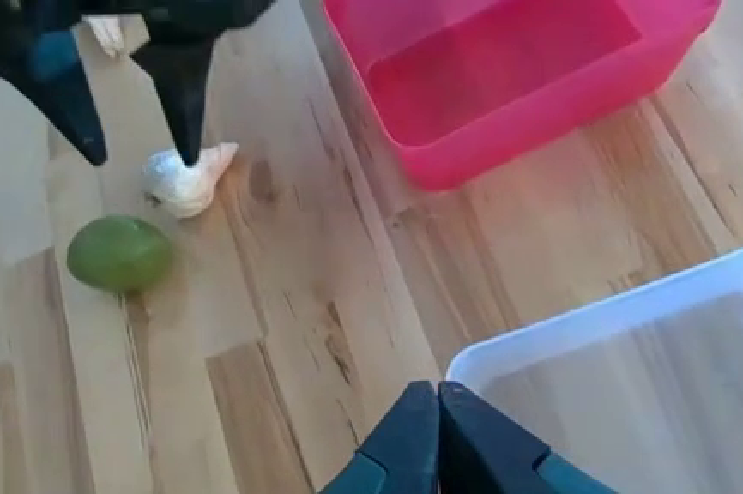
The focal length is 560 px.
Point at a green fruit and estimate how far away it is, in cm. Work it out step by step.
Position in the image: (119, 249)
Edge pixels: (120, 216), (120, 292)
Apparent size = 292 − 216 = 76 px
Physical size ≈ 4.6 cm
Depth = focal length × physical size ÷ apparent size = 560 × 4.6 ÷ 76 = 33.9 cm
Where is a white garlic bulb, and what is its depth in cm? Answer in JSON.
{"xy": [181, 186], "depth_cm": 33.4}
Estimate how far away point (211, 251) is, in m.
0.360
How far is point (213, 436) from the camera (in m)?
0.328
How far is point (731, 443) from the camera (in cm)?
27.6
